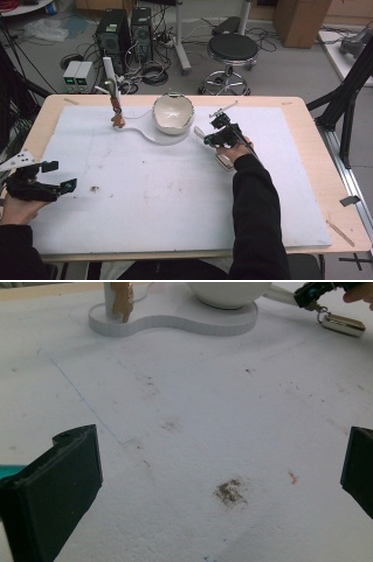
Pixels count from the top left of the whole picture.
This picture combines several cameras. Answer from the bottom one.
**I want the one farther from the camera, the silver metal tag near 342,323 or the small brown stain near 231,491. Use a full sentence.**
Comparing the small brown stain near 231,491 and the silver metal tag near 342,323, the more distant object is the silver metal tag.

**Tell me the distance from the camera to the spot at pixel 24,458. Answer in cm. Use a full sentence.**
The range from the camera to the spot at pixel 24,458 is 17.6 cm.

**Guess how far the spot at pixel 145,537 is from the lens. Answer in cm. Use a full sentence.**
The spot at pixel 145,537 sits 15.3 cm from the camera.

